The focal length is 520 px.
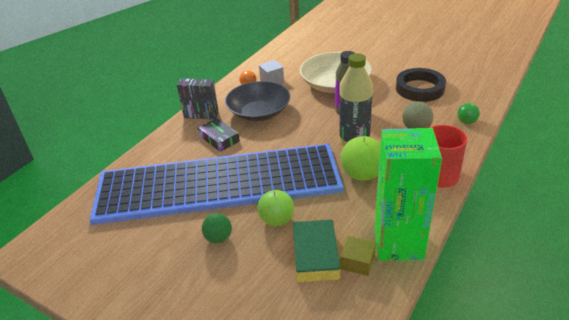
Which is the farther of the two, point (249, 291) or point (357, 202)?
point (357, 202)

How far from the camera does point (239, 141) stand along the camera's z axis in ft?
3.39

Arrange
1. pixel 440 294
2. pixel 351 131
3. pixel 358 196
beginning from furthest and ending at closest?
1. pixel 440 294
2. pixel 351 131
3. pixel 358 196

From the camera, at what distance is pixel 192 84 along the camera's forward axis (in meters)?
1.06

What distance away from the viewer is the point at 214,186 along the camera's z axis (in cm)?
90.9

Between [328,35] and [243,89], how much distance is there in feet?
1.21

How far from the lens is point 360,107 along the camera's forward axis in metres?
0.94

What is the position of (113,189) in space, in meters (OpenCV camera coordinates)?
(-0.304, 0.052, 0.918)

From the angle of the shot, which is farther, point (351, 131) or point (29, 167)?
point (29, 167)

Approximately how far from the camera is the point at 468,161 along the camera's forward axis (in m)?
0.95

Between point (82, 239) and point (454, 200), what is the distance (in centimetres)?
62.3

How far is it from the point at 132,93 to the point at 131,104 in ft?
0.34

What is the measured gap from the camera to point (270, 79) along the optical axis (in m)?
1.18

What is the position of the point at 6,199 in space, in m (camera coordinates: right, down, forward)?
(-1.093, 0.156, 2.029)

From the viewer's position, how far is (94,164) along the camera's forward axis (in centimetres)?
217.0

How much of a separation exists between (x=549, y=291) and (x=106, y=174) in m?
1.33

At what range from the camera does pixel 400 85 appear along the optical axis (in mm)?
1122
